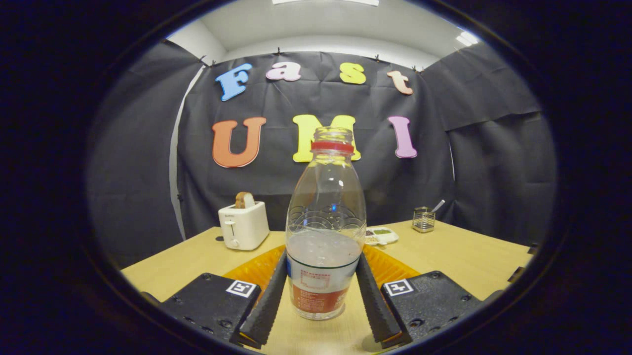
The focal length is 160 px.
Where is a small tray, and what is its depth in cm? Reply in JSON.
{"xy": [380, 234], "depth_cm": 53.7}
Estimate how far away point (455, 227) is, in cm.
48.6
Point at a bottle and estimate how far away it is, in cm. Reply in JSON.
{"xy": [326, 222], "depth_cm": 10.0}
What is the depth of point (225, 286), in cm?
6.0
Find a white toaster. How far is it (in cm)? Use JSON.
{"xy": [242, 221], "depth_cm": 43.5}
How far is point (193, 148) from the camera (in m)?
0.672
